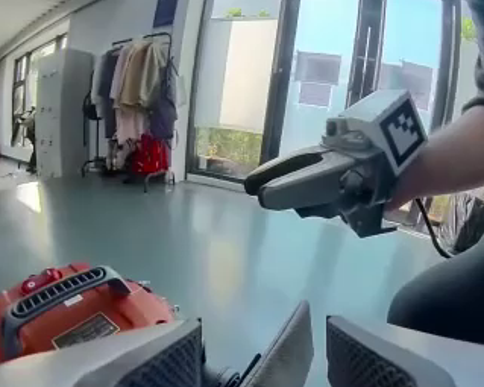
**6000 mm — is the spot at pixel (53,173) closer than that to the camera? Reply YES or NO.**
YES

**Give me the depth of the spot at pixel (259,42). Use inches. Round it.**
The spot at pixel (259,42) sits about 83 in away.

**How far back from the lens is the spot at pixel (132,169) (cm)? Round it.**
Approximately 215 cm.

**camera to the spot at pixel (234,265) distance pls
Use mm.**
1131 mm from the camera.

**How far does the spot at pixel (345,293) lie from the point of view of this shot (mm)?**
That's 958 mm.

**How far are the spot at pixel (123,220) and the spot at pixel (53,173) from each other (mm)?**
Roughly 2106 mm in a straight line.

